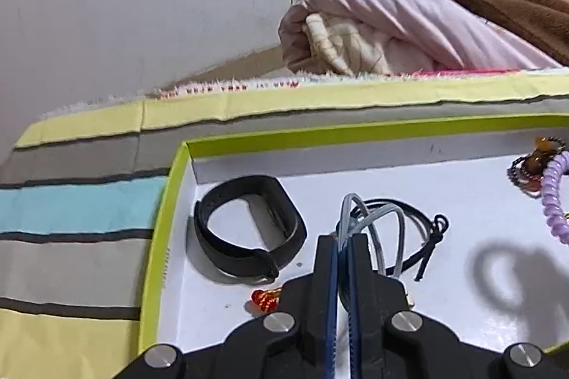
A card covers exactly one half of the image, right or left. Which half must it be if the part of the striped cloth at pixel column 35, row 318 is hidden?
Left.
Pulling the striped cloth at pixel column 35, row 318 to centre it in the picture: is the leading edge its right or left side?
Right.
